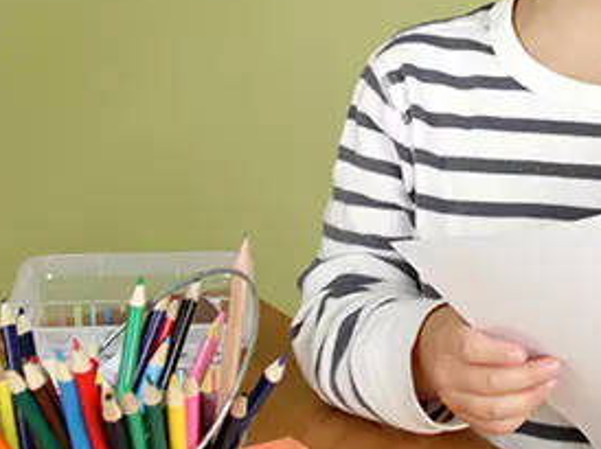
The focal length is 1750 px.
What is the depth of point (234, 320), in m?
0.72
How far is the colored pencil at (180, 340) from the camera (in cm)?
72.7
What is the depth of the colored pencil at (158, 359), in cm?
72.8
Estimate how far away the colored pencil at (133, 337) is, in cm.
70.4
